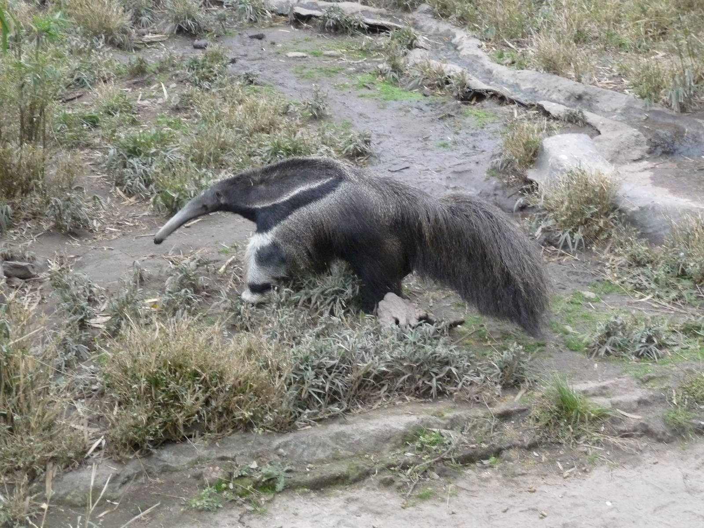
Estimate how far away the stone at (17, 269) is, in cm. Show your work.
Edge pixels: (2, 268), (36, 272)
Actual span ≈ 14.7 cm
Span in the image = √((36 − 2)² + (272 − 268)²) = 34 px
Focal length ≈ 1710 px
Distance = focal length × actual span ÷ span in the image = 1710 × 14.7 ÷ 34 = 739.3 cm
